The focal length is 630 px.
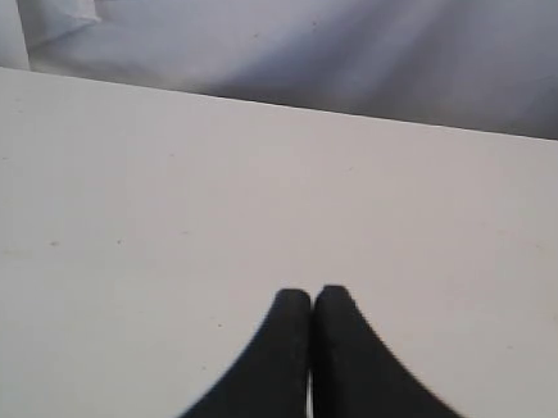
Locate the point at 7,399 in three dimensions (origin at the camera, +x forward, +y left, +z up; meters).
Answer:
(0.336, 0.139, -0.097)

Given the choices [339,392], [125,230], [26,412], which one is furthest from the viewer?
[125,230]

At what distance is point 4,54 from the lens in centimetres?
77.9

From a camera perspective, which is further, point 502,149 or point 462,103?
point 462,103

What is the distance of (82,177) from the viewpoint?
52.2 centimetres

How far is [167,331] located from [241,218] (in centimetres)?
13.2

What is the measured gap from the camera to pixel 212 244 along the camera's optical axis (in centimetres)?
46.3

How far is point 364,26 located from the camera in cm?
78.8

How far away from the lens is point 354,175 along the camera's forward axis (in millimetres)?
573

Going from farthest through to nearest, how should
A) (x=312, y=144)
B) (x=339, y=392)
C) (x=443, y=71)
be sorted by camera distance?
(x=443, y=71)
(x=312, y=144)
(x=339, y=392)

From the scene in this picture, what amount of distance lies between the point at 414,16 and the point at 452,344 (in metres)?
0.511

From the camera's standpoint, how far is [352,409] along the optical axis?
0.246 ft

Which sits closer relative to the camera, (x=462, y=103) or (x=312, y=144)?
(x=312, y=144)

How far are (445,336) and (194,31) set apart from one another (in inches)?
21.38

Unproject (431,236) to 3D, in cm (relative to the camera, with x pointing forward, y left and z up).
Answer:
(50.0, -12.2, -2.2)

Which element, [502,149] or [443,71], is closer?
[502,149]

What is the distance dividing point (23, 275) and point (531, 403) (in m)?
0.321

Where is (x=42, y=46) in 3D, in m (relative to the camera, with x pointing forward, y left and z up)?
(0.830, 0.304, 0.210)

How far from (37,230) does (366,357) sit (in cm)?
41.1

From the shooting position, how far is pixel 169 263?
17.34 inches

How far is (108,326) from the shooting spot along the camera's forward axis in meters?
0.385

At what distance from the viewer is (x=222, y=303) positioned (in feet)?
1.347

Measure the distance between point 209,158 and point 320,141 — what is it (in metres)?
0.117
